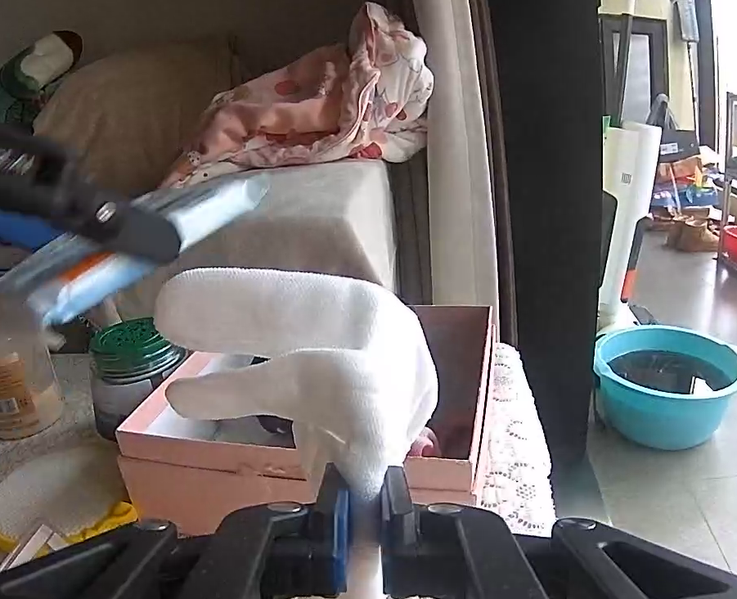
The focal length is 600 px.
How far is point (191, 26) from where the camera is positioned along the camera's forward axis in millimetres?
1253

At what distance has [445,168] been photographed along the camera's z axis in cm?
81.0

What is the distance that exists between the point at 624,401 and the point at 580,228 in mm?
416

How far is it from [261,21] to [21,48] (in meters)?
0.65

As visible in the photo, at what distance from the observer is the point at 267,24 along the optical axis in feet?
4.07

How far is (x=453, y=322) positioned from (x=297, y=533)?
0.36m

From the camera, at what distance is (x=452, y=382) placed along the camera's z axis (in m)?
0.46

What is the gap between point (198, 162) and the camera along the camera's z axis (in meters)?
0.73

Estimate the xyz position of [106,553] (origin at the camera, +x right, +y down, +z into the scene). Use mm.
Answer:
(-38, 36, 76)

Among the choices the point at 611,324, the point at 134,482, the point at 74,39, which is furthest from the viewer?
the point at 611,324

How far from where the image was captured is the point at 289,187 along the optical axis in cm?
60.5

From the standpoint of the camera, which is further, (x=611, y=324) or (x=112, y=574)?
(x=611, y=324)

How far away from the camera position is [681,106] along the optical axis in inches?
126.16

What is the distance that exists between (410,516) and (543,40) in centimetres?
94.9

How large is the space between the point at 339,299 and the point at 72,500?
319 millimetres

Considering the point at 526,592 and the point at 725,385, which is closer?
the point at 526,592

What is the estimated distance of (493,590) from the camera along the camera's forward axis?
67 millimetres

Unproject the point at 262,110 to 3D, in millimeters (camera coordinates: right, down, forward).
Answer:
(-129, -232, 716)

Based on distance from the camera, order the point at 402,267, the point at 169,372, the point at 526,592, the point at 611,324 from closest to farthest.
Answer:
the point at 526,592
the point at 169,372
the point at 402,267
the point at 611,324

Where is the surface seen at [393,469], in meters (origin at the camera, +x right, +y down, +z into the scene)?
(0.005, 0.033, 0.117)

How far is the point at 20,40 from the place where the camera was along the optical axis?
128.4 cm

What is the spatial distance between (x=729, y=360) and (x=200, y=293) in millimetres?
1419
